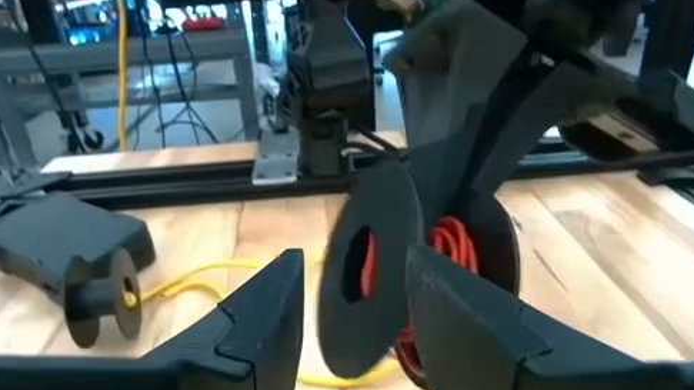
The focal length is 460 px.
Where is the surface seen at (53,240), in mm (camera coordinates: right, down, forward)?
(-259, 40, 390)

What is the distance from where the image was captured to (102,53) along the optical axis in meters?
1.86

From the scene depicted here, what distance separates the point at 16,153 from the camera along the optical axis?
2.15 m

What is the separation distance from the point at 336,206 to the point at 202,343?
17.19 inches

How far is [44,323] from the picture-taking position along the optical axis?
1.161ft

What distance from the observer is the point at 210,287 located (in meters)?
0.39

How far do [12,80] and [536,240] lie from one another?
249.7 cm

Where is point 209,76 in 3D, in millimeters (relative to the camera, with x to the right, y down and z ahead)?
(-639, -549, 2095)

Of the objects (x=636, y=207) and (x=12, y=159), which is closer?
(x=636, y=207)

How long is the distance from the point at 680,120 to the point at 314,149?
0.37m

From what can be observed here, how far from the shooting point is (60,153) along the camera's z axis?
8.427 feet

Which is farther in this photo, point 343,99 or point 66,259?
point 343,99

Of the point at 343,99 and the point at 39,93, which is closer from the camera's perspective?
the point at 343,99

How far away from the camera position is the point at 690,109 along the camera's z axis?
17.7 cm

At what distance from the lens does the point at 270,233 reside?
458mm

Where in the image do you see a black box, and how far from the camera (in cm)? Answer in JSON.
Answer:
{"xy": [57, 236], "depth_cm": 39.6}

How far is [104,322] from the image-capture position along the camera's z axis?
352mm

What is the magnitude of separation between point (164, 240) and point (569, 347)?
444 millimetres
